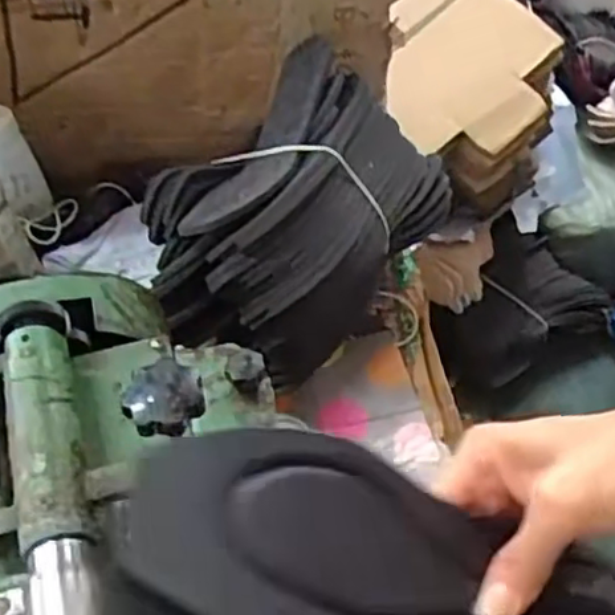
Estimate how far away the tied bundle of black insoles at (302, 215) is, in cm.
72.9
